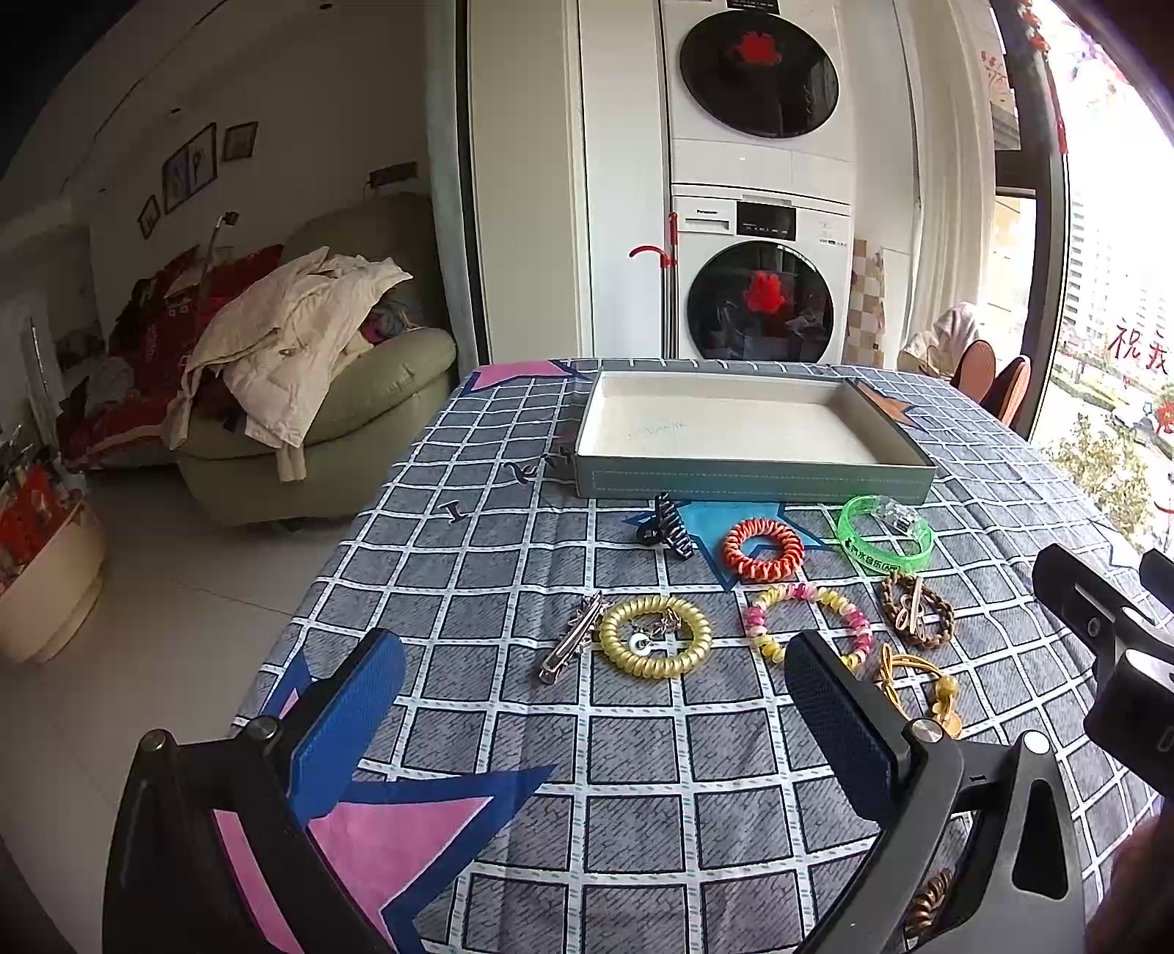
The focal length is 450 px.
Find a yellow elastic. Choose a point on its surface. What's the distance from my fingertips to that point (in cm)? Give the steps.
Where the fingertips would meet: pixel (591, 620), depth: about 13.1 cm
Yellow elastic: pixel (650, 667), depth: about 20.1 cm
Ahead = object depth - fingertip depth = 20.1 - 13.1 = 7.0 cm
Right of the fingertips: about 2.8 cm
Down from the fingertips: about 4.3 cm
Straight-line distance = sqrt(ahead^2 + right^2 + down^2) = sqrt(7.0^2 + 2.8^2 + 4.3^2) = 8.7 cm
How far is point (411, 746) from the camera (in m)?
0.17
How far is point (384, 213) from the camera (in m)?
1.23
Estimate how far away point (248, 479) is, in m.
1.00
